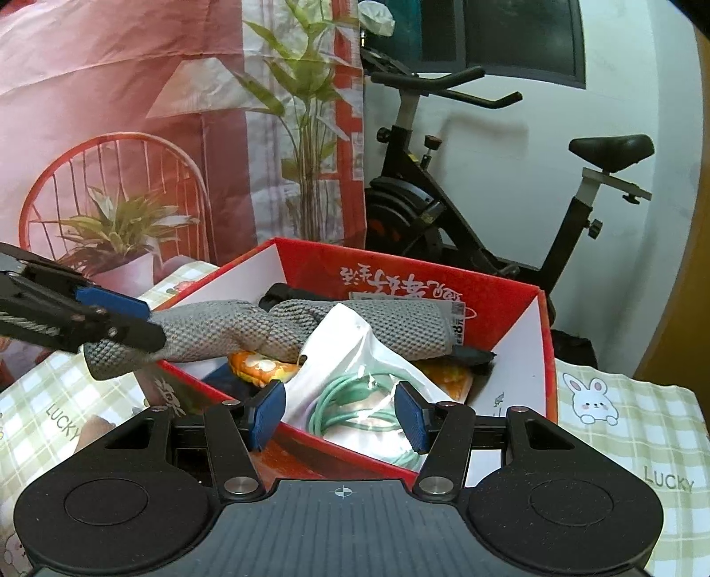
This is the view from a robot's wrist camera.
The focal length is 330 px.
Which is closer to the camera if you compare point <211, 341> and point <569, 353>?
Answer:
The closer one is point <211, 341>.
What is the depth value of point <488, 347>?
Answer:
That's 319 mm.
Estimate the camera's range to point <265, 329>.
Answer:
The camera is 230 mm from point <265, 329>.
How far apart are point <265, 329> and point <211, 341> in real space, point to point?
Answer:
approx 39 mm
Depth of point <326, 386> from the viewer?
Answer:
198 mm from the camera.
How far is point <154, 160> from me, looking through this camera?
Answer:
It's 505 mm away.
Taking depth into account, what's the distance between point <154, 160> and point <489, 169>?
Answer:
The distance is about 1030 mm.
